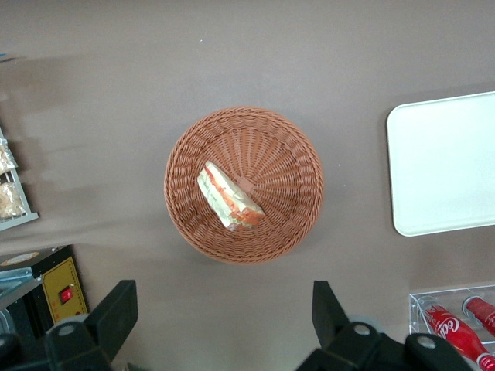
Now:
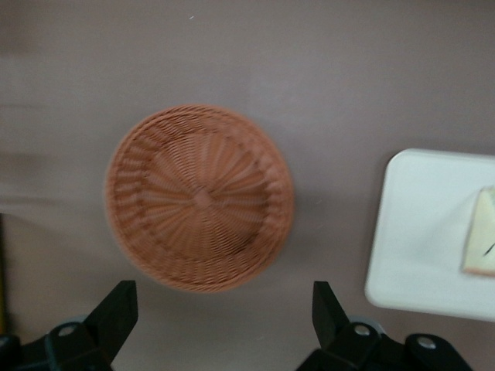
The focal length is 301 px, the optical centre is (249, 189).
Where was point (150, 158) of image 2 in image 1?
[193, 163]
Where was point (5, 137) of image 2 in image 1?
[63, 177]
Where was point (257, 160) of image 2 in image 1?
[284, 142]
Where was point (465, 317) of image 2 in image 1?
[477, 228]
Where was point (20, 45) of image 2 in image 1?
[61, 96]
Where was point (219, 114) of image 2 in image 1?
[246, 111]
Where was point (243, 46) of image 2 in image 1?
[248, 54]
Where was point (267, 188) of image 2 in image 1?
[297, 163]
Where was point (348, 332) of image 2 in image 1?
on the gripper
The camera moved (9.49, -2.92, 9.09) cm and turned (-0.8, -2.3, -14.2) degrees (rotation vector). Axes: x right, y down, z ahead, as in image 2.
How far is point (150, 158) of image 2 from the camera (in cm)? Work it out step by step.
Match in image 1: (193, 163)
Lens distortion: small
Corrected for the turn = (193, 163) rotated by (0.8, 2.3, 14.2) degrees = (214, 148)
Disparity in x = 214 - 150 = 64 px
Pixels from centre = 214 - 249 = -35 px
Depth = (focal length * move right - pixels from centre * move ahead) / disparity = (301 * 9.49 - (-35) * 9.09) / 64 = (2856.49 - (-318.15)) / 64 = 3174.64 / 64 = 49.6 cm
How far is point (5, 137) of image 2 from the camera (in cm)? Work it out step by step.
Match in image 1: (63, 177)
Lens distortion: small
Corrected for the turn = (63, 177) rotated by (0.8, 2.3, 14.2) degrees = (88, 130)
Disparity in x = 88 - 5 = 83 px
Pixels from centre = 88 - 249 = -161 px
Depth = (focal length * move right - pixels from centre * move ahead) / disparity = (301 * 9.49 - (-161) * 9.09) / 83 = (2856.49 - (-1463.49)) / 83 = 4319.98 / 83 = 52.0 cm
